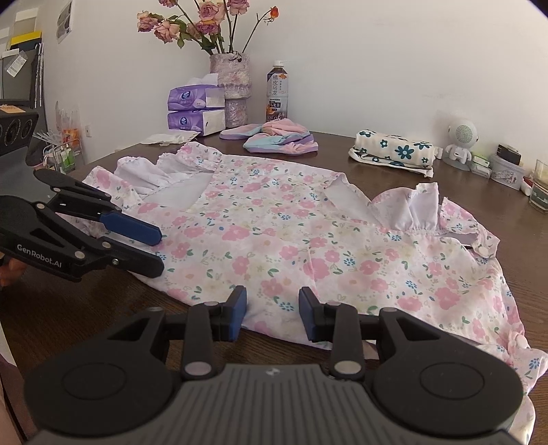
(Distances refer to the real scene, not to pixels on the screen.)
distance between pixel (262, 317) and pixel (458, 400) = 132mm
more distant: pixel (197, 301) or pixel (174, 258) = pixel (174, 258)
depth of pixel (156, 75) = 866mm
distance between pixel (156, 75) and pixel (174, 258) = 1047mm
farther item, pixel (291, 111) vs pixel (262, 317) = pixel (291, 111)
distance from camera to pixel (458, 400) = 35mm
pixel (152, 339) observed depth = 67mm
